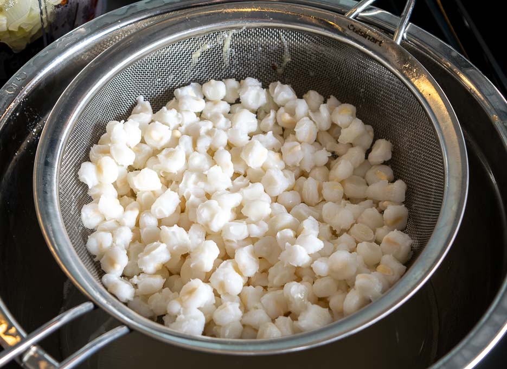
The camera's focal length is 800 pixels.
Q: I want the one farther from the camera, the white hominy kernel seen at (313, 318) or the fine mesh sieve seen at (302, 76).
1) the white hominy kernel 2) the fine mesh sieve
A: 2
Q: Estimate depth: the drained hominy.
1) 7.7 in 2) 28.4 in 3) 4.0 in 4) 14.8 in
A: 4
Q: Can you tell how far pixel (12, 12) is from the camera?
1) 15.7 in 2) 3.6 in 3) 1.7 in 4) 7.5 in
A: 1
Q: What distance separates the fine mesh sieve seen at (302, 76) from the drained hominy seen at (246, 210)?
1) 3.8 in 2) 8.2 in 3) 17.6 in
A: 1
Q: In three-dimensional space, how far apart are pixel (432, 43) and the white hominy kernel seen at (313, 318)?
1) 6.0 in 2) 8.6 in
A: 1
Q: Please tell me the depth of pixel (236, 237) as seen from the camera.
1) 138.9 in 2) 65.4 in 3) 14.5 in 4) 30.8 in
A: 3
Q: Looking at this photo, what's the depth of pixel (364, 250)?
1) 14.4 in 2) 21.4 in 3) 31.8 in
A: 1
